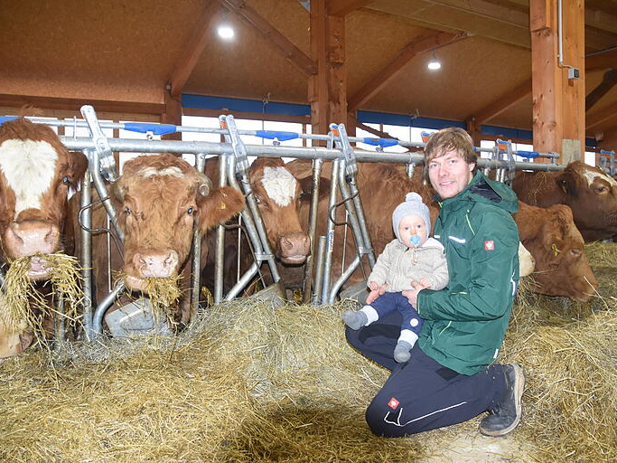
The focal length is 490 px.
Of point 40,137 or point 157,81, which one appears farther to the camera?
point 157,81

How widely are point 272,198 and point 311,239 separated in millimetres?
589

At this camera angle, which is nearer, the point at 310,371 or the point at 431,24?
the point at 310,371

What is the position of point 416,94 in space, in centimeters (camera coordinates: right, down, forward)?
(389, -491, 1748)

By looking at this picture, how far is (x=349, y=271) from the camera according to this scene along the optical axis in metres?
4.37

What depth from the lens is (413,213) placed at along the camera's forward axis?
2917mm

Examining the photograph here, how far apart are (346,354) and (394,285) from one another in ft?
2.43

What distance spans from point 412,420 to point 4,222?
2.63m

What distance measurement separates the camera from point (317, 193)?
4.18 meters

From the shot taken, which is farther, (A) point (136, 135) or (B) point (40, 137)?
(A) point (136, 135)

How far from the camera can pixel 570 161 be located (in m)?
5.99

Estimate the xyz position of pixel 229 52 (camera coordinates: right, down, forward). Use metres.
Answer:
(-2.11, -4.80, 13.14)

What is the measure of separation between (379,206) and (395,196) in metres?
0.19

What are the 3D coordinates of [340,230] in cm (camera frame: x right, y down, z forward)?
(34, -1, 527)

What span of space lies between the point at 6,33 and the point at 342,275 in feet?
35.0

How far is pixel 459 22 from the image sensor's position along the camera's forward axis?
973 centimetres

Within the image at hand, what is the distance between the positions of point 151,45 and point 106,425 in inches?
468

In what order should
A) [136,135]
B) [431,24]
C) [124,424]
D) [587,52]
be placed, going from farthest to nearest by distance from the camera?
[136,135]
[587,52]
[431,24]
[124,424]

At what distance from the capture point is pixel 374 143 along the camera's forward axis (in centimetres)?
523

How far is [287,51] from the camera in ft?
29.2

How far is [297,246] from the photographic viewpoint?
4.09 meters

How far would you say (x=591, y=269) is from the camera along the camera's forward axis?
500 centimetres

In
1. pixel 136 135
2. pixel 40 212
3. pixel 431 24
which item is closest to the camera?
pixel 40 212
